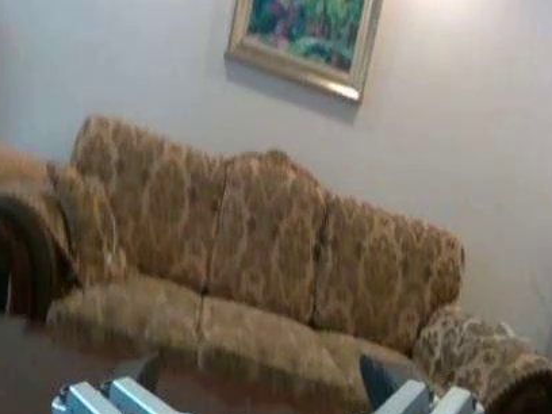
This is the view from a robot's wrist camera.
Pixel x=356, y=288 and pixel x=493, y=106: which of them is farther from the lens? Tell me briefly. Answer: It would be pixel x=493, y=106.
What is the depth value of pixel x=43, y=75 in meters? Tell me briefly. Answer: Around 2.26 metres.
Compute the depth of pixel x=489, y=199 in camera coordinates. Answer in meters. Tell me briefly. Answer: Approximately 2.67 metres.
